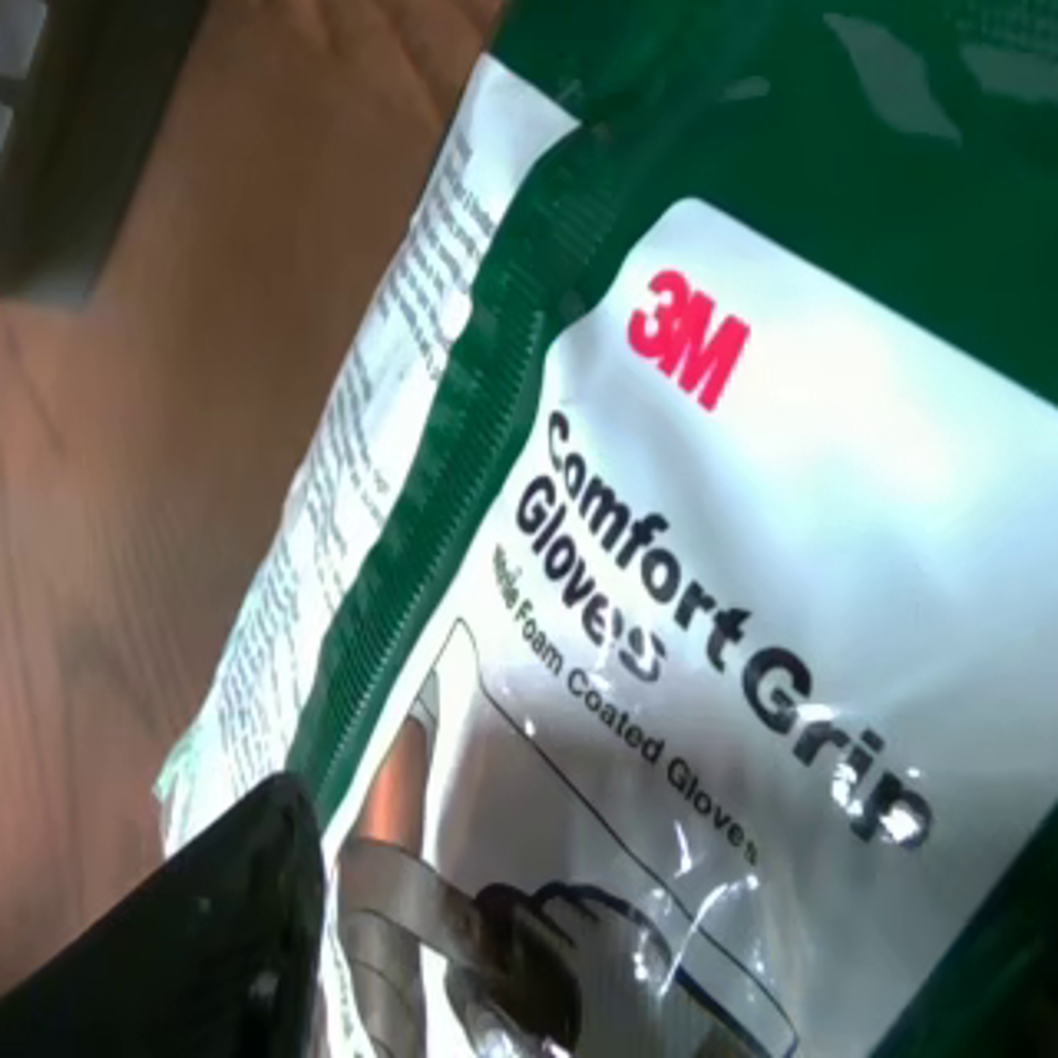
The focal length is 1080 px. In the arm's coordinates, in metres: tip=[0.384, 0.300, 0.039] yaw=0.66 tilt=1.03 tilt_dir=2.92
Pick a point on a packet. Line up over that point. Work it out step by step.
Packet: at (910, 219)
Going straight down, the gripper lands at: (897, 838)
Offset right in the picture ≈ 0.036 m
Offset up in the picture ≈ 0.048 m
Picture right, in the arm's axes = (cos(yaw), sin(yaw)) = (cos(0.66), sin(0.66)) = (0.790, 0.613)
Picture up, in the arm's axes = (-sin(yaw), cos(yaw)) = (-0.613, 0.790)
Move = offset right * picture right + offset up * picture up = 0.036 * (0.790, 0.613) + 0.048 * (-0.613, 0.790) = (-0.001, 0.060) m
Target = tip + move = (0.384, 0.300) + (-0.001, 0.060) = (0.383, 0.360) m
Distance to move = sqrt((-0.001)^2 + 0.060^2) = 0.060 m
Lined up before the move (within 0.02 m)? 0.060 >= 0.02, so no
